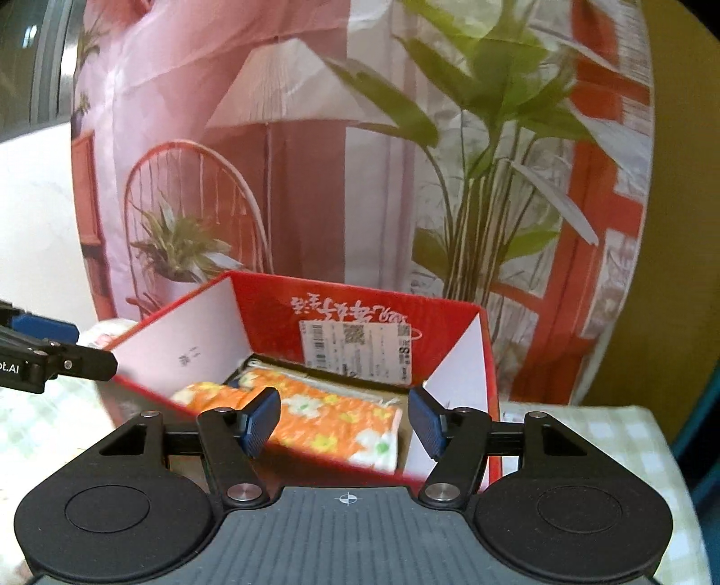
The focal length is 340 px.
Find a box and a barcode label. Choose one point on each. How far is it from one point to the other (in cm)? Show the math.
Box: pixel (416, 340), depth ~ 36.7 cm
Barcode label: pixel (376, 352), depth ~ 38.8 cm
Difference in the image plane ~ 4.5 cm
Depth difference = 38.8 - 36.7 = 2.1 cm
Straight-line distance = sqrt(difference in the image plane**2 + depth difference**2) = sqrt(4.5**2 + 2.1**2) = 5.0 cm
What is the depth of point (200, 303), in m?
0.362
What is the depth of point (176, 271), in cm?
57.8
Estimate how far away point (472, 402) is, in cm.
22.8
